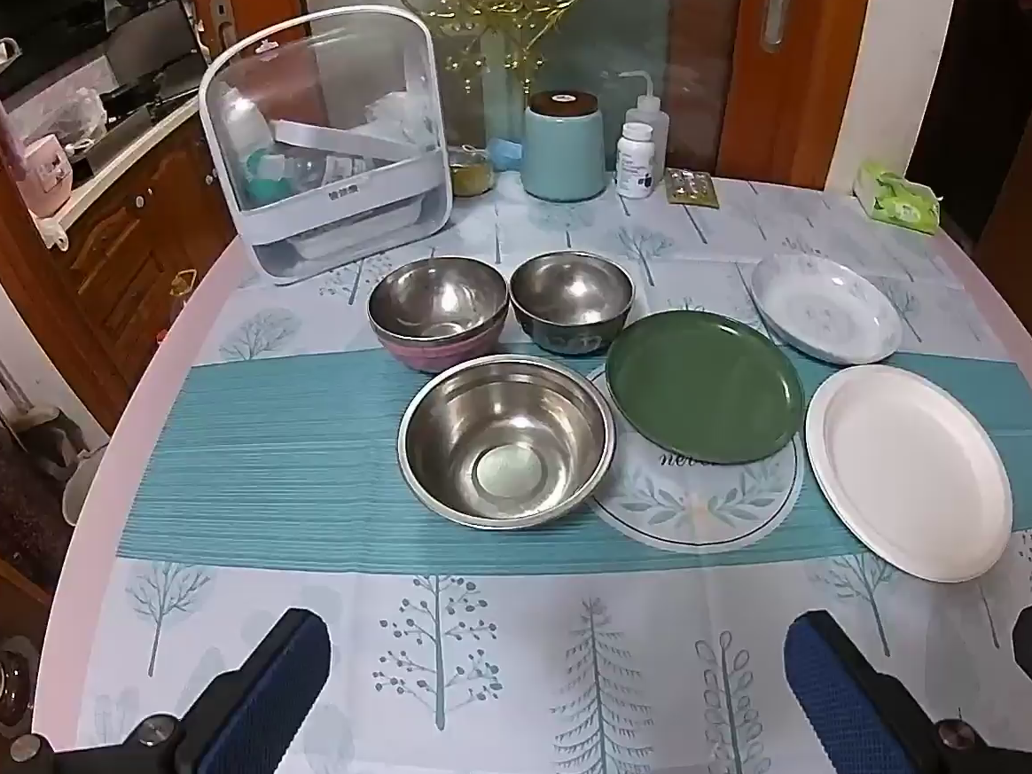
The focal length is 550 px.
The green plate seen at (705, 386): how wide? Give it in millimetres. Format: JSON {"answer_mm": 175}
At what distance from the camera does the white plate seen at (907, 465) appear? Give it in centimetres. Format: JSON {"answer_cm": 41.2}
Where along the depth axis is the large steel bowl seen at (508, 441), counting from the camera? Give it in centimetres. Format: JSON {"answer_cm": 42.4}
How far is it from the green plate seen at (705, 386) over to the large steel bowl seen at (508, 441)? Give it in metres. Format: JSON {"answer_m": 0.176}
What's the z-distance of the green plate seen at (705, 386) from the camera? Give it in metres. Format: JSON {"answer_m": 0.456}
